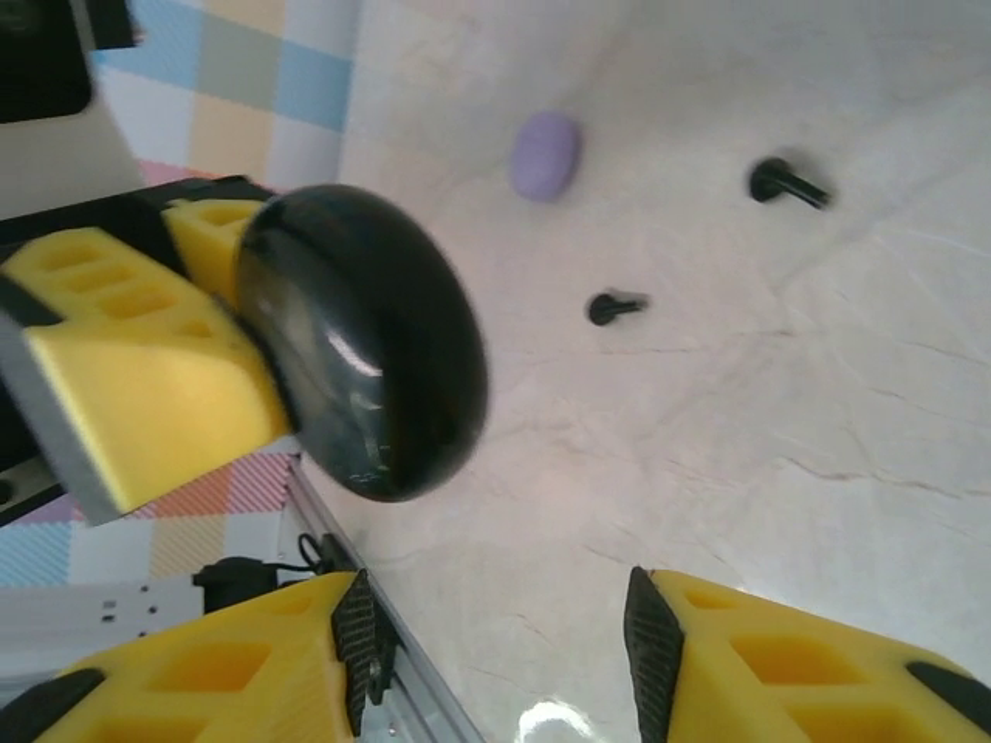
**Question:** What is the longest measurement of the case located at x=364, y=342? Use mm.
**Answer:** It's 47 mm long.

